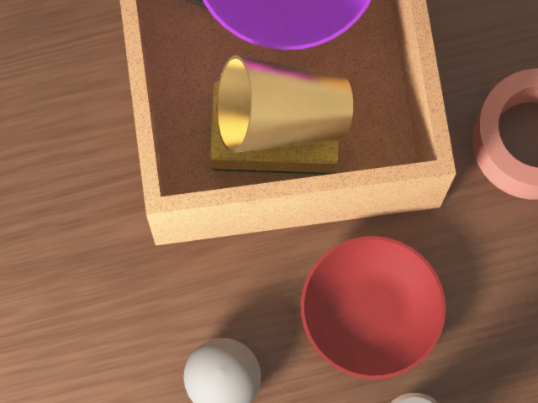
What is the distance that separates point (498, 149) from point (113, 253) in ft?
1.170

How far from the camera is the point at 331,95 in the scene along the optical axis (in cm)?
133.1

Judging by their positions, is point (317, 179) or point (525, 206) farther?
point (525, 206)

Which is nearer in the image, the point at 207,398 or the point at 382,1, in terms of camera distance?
the point at 207,398

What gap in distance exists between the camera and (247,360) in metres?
1.328

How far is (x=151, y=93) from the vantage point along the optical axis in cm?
144.0

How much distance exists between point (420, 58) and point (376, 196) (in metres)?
0.125

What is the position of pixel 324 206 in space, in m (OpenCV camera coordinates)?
(0.048, 0.004, 1.351)

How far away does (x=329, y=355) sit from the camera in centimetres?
136.2

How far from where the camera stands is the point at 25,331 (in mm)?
1390

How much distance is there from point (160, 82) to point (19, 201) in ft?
0.555

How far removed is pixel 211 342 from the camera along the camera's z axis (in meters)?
1.339

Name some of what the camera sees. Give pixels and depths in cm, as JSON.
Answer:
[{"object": "ball", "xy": [222, 373], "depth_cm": 131.4}, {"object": "bowl", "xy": [372, 307], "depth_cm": 139.2}]

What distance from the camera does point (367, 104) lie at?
1.439 metres

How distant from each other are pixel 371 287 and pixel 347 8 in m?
0.249

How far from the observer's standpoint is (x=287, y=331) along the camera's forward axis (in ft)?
4.563

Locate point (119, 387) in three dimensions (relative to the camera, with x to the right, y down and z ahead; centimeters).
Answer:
(-13.2, 16.4, 137.8)
